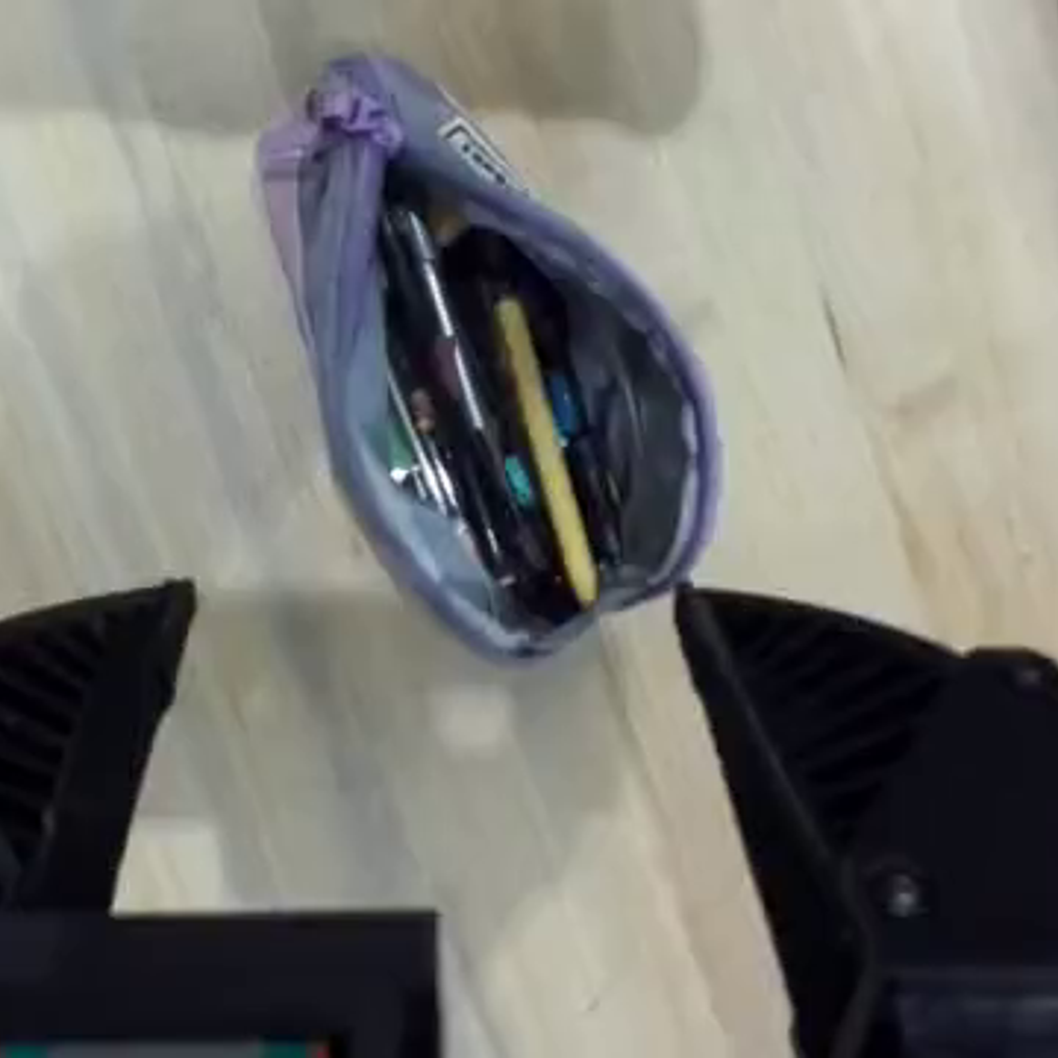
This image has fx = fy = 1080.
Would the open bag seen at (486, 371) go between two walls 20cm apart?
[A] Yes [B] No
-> A
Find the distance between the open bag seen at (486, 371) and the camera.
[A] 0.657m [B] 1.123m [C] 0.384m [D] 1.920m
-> C
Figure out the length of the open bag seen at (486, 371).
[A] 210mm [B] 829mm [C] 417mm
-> A
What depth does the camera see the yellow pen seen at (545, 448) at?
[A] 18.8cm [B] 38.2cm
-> B
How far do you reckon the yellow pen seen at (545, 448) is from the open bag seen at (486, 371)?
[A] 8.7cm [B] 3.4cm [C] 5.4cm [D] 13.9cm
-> B
